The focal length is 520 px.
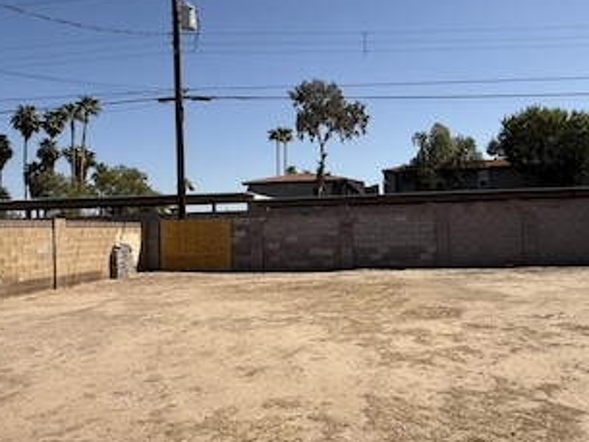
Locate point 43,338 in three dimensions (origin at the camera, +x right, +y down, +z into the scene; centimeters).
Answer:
(-429, 209, 993)

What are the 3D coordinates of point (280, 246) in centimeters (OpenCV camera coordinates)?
(-39, 113, 2303)

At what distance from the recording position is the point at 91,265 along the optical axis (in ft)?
67.0

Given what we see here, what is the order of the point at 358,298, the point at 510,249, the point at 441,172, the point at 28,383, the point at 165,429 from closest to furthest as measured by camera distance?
the point at 165,429 < the point at 28,383 < the point at 358,298 < the point at 510,249 < the point at 441,172

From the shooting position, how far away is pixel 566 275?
16.8m

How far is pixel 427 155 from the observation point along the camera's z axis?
43226 mm

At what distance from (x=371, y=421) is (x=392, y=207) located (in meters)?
17.7

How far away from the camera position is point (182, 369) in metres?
7.23

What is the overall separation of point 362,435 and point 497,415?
1.37 meters

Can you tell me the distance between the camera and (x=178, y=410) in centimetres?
560

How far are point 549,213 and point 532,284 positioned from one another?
293 inches

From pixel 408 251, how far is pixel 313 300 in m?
9.35

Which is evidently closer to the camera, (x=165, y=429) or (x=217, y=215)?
(x=165, y=429)

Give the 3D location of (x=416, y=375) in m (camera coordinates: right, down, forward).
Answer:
(1.55, 1.93, 6.28)

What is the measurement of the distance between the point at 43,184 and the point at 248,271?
110 ft

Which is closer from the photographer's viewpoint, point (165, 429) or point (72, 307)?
point (165, 429)

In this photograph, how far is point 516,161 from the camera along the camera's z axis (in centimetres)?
4002

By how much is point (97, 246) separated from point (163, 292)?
18.3 feet

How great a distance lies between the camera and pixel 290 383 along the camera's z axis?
6278mm

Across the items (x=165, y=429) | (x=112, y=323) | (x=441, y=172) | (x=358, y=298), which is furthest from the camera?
(x=441, y=172)

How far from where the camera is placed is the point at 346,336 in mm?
8713

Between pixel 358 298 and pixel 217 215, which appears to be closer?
pixel 358 298

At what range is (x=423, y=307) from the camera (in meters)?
11.3
